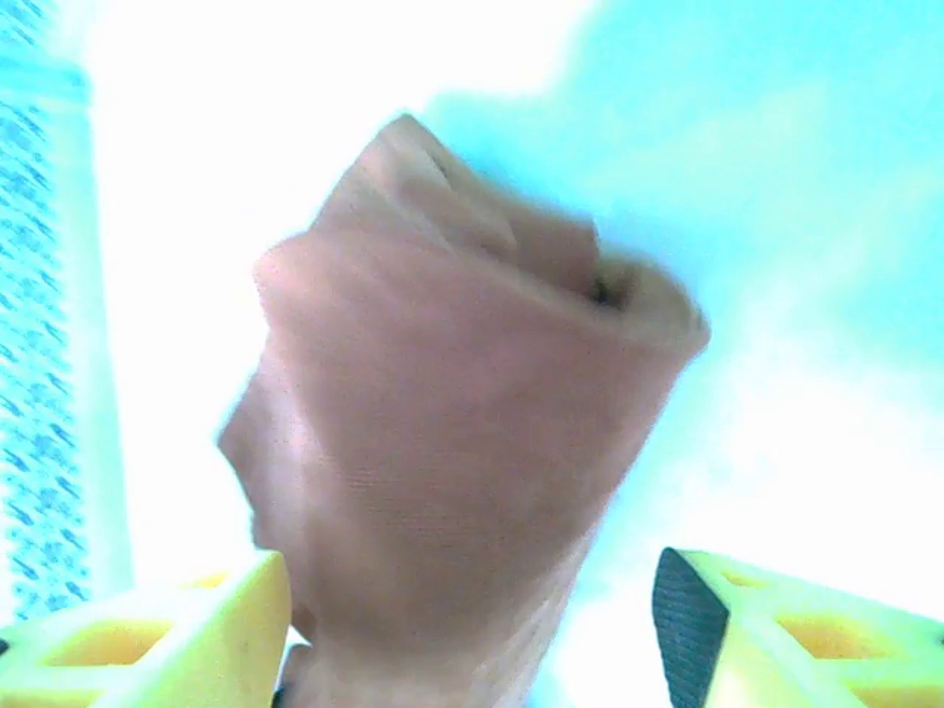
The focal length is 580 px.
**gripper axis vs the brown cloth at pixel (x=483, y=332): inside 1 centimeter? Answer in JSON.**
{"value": false}

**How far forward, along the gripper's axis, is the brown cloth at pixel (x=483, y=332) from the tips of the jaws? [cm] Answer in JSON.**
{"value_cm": 4.2}

